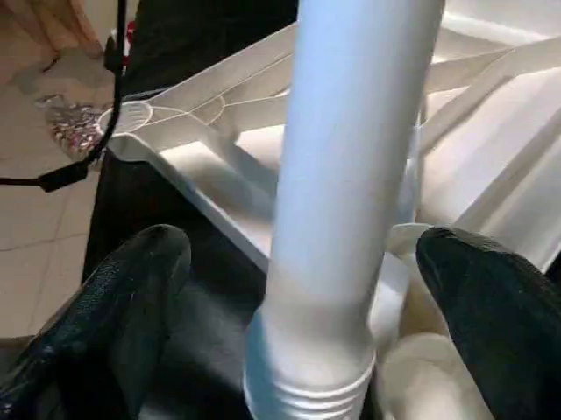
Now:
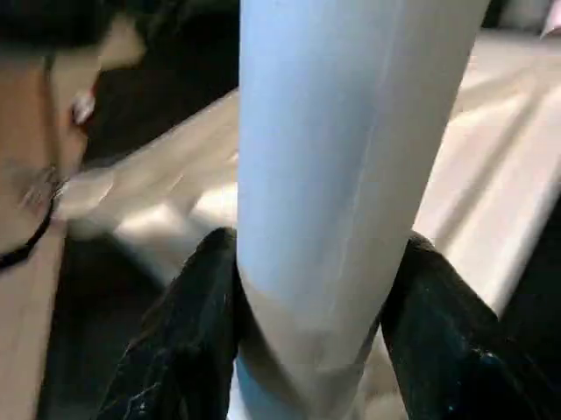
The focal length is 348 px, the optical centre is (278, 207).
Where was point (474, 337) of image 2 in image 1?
on the gripper
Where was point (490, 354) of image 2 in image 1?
on the gripper
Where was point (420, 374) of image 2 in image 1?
on the gripper
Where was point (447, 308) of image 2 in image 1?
on the gripper
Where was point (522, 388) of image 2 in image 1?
on the gripper
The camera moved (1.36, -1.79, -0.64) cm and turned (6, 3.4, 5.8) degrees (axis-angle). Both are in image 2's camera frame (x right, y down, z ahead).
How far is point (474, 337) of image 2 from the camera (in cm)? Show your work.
Same point in image 1: it moves with the camera, so can't triangulate
Depth: about 6.2 cm
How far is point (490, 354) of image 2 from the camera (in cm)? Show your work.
Same point in image 1: it moves with the camera, so can't triangulate
Depth: about 5.9 cm
